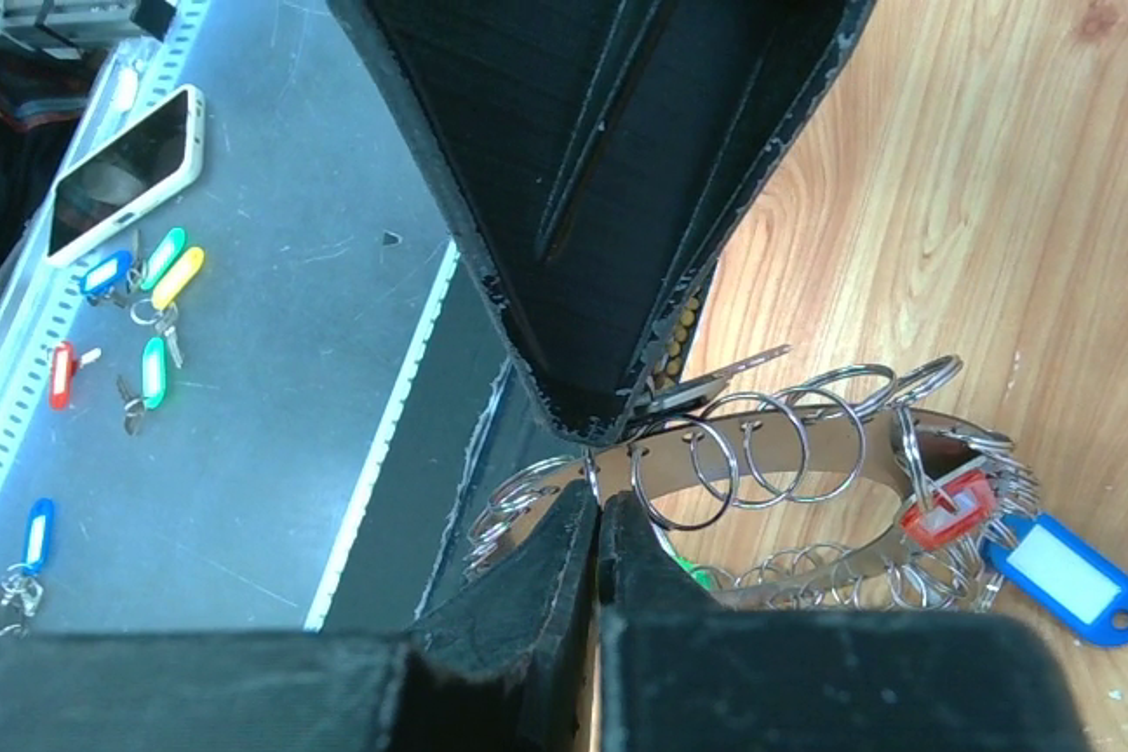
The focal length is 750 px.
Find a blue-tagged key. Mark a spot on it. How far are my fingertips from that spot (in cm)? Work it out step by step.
Where the fingertips would meet: pixel (603, 504), depth: about 14.9 cm
Blue-tagged key: pixel (1054, 564), depth: about 21.8 cm
Forward = object depth - fingertip depth = 21.8 - 14.9 = 6.9 cm
Right of the fingertips: about 13.0 cm
Down from the fingertips: about 2.6 cm
Straight-line distance = sqrt(forward^2 + right^2 + down^2) = sqrt(6.9^2 + 13.0^2 + 2.6^2) = 14.9 cm
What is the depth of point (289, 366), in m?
0.413
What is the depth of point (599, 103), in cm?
10.1
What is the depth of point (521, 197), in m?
0.105
